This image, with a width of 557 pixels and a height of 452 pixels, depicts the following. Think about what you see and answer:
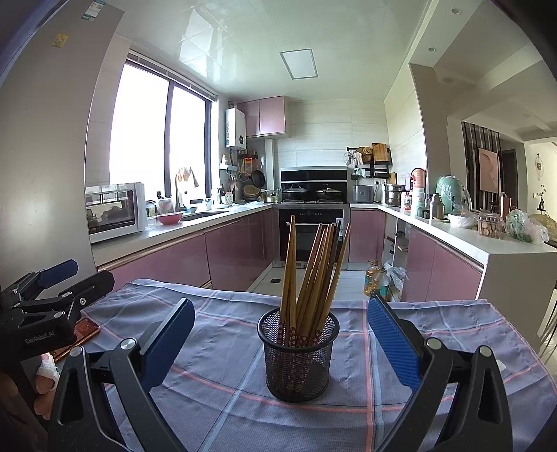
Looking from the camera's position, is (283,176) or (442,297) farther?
(283,176)

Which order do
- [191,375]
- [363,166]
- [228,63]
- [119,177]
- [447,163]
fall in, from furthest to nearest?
[363,166]
[228,63]
[447,163]
[119,177]
[191,375]

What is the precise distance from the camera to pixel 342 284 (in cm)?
208.9

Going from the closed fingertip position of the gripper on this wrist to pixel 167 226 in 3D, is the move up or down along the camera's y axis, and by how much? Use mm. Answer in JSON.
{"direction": "up", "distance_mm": 111}

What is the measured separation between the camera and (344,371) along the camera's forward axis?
244 mm

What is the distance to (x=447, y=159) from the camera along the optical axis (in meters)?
1.307

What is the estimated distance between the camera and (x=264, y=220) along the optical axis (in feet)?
7.754

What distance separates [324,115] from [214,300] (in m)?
2.957

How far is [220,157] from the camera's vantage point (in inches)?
92.09

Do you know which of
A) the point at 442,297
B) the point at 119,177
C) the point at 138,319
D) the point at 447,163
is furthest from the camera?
the point at 447,163

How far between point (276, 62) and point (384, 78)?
1.221 meters

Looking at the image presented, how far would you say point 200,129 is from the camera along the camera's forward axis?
7.014 ft

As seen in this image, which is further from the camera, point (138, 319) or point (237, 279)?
point (237, 279)

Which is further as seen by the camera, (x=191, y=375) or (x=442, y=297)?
(x=442, y=297)

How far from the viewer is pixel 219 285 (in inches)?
54.54

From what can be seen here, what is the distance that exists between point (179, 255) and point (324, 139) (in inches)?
98.35

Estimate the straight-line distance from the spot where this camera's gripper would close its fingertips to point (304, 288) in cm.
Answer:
13.4

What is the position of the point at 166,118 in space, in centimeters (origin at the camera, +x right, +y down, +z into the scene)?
(-104.0, -112.7, 153.8)

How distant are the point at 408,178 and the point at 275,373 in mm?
2035

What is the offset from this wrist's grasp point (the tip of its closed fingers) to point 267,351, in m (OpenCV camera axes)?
(-0.013, 0.080, 0.074)

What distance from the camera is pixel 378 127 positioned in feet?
7.988

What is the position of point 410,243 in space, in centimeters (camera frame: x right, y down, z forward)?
(85.5, 1.9, 119.6)

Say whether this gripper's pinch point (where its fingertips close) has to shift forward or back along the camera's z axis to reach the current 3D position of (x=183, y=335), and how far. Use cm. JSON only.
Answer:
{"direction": "back", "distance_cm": 3.8}

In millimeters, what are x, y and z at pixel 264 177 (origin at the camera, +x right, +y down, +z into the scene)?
(-200, -902, 2948)

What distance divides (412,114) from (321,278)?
2.117 m

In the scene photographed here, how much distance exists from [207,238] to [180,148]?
121.9 cm

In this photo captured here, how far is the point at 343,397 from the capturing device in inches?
7.79
